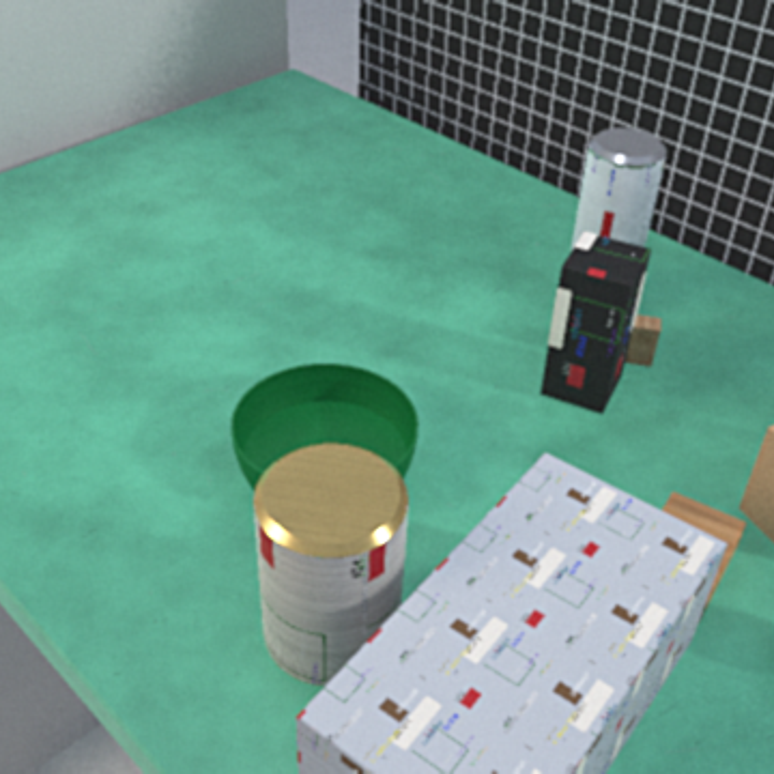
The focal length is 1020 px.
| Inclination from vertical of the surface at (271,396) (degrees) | 9 |
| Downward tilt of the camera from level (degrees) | 40 |
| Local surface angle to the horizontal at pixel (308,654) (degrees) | 90 |
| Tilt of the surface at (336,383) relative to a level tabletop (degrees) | 81 |
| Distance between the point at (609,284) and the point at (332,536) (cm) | 27.4 |
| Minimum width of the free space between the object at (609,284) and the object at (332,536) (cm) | 20.9 |
